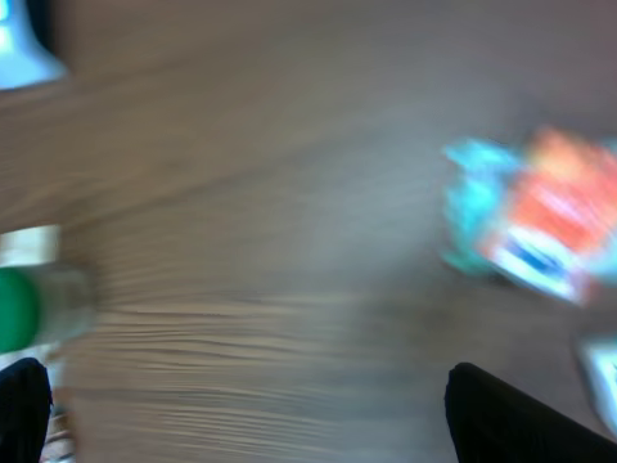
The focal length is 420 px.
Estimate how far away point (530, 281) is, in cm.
22.5
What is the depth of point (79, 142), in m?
0.391
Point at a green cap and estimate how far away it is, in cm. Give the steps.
Position in the image: (5, 319)
Opposite edges: (4, 268), (4, 351)
Size in the image = 351 - 268 = 83 px
Real size ≈ 6.0 cm
Depth = focal length * real size / size in the image = 420 * 6.0 / 83 = 30.4 cm
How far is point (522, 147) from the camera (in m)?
0.263
